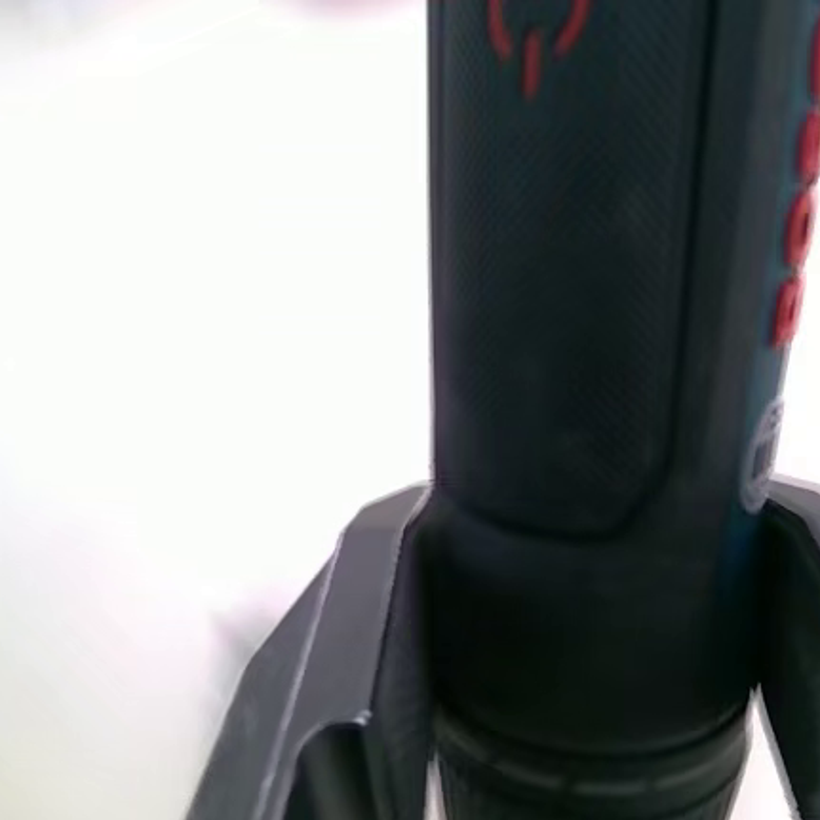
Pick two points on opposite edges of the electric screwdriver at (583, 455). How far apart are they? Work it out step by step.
True size ≈ 3.3 cm
Edges: (435, 454), (774, 457)
Size in pixels = √((774 - 435)² + (457 - 454)²) = 339 px
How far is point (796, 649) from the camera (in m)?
0.072
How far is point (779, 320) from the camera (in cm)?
6.5
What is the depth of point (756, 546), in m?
0.075
